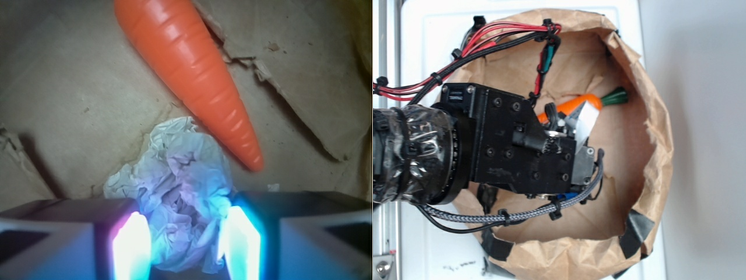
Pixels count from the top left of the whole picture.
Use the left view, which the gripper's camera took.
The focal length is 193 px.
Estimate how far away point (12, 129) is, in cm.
8.0
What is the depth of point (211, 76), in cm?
7.0
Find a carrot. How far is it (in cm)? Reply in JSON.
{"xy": [192, 76], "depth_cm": 7.0}
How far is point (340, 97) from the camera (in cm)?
9.6
